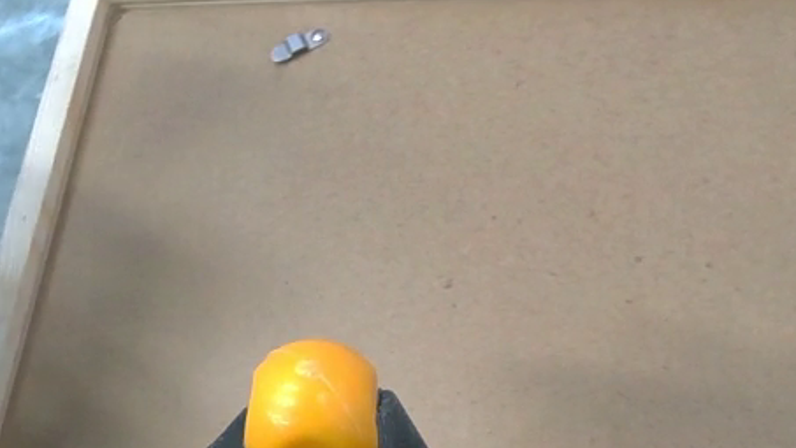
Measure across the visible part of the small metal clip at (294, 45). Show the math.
Actual span ≈ 2.2 cm
Edges: (272, 55), (326, 31)
Span in the image = √((326 − 272)² + (55 − 31)²) = 59 px
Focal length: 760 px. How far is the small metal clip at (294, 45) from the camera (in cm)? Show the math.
Depth = focal length × actual span / span in the image = 760 × 2.2 / 59 = 28.3 cm
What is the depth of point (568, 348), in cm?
23.1
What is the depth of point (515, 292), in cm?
24.0
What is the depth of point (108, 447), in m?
0.258
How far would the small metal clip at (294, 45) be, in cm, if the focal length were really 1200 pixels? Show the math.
Depth = focal length × actual span / span in the image = 1200 × 2.2 / 59 = 44.7 cm
